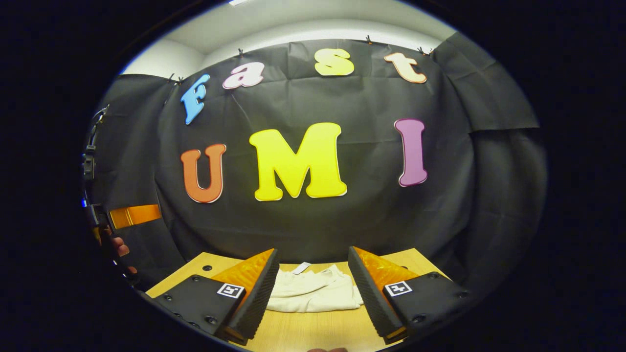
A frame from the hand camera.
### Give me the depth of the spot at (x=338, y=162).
55.2 centimetres

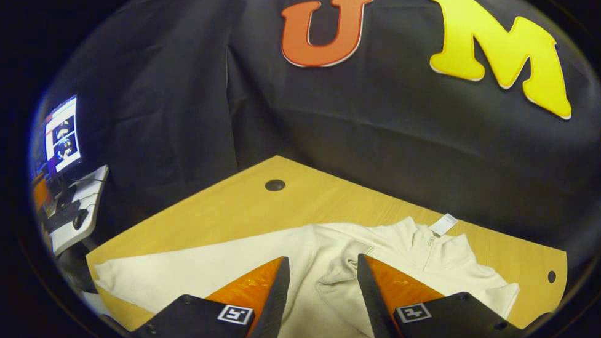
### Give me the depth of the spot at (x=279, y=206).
43.3 centimetres

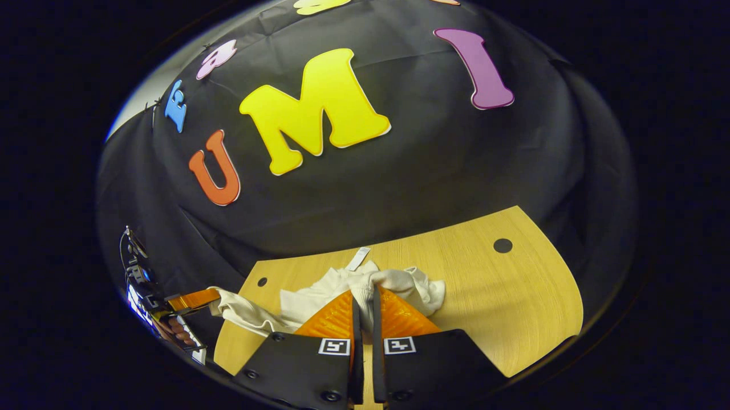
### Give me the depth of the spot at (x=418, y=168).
43.1 centimetres

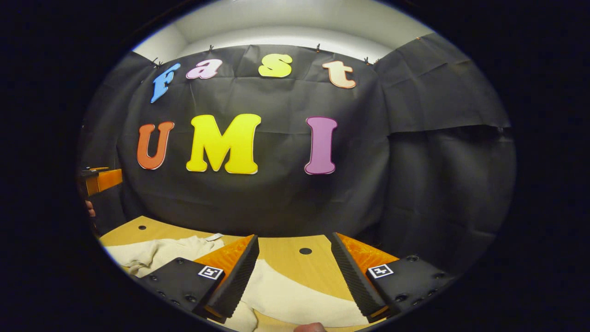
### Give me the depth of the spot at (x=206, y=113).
57.1 centimetres

